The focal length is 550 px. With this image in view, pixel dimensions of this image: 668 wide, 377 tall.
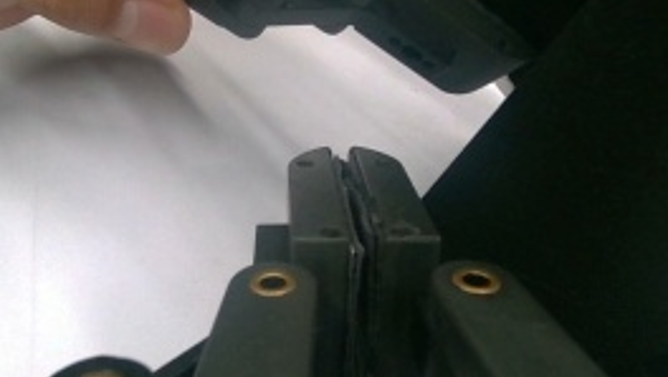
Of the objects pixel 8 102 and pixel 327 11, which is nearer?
pixel 327 11

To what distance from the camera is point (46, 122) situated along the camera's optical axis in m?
0.19

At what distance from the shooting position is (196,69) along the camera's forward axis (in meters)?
0.21

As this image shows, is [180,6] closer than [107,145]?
Yes

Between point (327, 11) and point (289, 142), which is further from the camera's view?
point (289, 142)

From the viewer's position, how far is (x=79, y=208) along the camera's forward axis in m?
0.17

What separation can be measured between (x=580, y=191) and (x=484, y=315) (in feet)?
0.11

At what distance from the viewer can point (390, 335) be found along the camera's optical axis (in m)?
0.08

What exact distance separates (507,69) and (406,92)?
70 millimetres

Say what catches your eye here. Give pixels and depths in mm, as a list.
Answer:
- black panel (643,173): 106 mm

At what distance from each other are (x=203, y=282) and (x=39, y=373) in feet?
0.15

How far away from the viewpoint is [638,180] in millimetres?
106

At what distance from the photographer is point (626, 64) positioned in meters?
0.11

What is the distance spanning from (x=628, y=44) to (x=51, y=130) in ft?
0.57

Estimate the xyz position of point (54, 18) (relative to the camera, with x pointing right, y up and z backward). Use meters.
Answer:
(-0.064, 0.039, -0.120)

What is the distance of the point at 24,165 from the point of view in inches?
6.93

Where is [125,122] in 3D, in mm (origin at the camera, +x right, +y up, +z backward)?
(-74, 23, -189)

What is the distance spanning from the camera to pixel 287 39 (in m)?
0.22
